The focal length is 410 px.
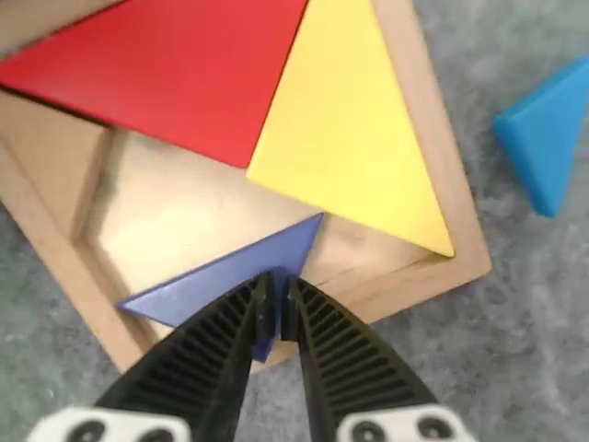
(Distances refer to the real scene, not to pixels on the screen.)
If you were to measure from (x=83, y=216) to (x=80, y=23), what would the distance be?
0.051 m

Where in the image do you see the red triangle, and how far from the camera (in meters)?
(176, 64), 0.107 meters

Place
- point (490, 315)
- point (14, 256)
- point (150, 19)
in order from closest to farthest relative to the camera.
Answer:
point (150, 19)
point (14, 256)
point (490, 315)

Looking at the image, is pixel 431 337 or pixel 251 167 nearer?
pixel 251 167

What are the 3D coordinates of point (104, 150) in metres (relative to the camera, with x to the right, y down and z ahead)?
(-0.055, -0.020, 0.116)

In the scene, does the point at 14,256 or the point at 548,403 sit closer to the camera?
the point at 14,256

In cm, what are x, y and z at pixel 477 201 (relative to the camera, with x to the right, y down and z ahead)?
(5.6, -0.6, 13.4)

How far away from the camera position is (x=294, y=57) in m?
0.110

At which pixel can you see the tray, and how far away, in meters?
[434, 166], 0.121 meters

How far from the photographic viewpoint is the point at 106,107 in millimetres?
108

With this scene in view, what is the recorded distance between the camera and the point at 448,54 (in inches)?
4.78

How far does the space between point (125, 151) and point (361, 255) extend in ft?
0.252

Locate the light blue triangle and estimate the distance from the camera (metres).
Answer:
[548, 138], 0.119 metres

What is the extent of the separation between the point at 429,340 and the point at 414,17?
0.340 feet

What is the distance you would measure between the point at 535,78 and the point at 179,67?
4.08 inches

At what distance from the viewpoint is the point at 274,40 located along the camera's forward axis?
0.108 m

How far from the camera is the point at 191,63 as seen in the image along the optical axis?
10.8cm

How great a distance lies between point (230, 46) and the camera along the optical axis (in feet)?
0.354

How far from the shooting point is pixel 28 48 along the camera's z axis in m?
0.104

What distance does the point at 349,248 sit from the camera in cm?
13.2
